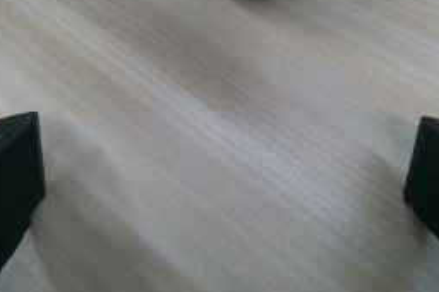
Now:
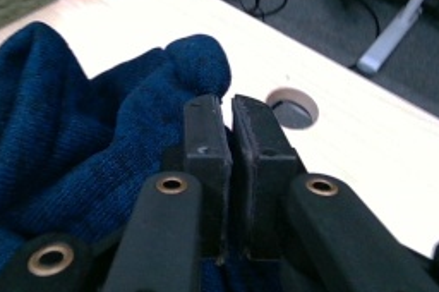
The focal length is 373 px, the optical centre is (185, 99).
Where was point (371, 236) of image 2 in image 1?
on the gripper
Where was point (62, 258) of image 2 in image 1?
on the gripper
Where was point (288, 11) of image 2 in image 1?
out of view
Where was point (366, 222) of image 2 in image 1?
on the gripper
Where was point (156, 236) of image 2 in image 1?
on the gripper
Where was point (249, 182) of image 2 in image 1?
on the gripper
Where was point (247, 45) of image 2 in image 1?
out of view
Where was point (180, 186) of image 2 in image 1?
on the gripper
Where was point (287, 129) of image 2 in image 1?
out of view
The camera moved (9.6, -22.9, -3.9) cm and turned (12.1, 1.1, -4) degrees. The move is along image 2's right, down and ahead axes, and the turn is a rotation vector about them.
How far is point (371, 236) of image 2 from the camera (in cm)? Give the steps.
Match in image 1: it moves with the camera, so can't triangulate
Depth ≈ 5.6 cm
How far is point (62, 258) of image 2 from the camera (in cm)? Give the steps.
Match in image 1: it moves with the camera, so can't triangulate
Depth ≈ 5.7 cm
